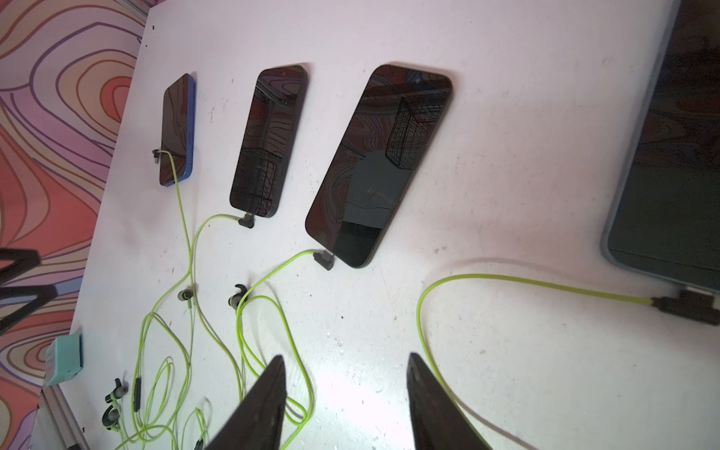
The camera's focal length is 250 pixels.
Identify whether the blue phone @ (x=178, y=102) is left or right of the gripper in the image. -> left
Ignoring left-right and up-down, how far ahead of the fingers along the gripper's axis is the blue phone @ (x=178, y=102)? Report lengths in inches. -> 13.6
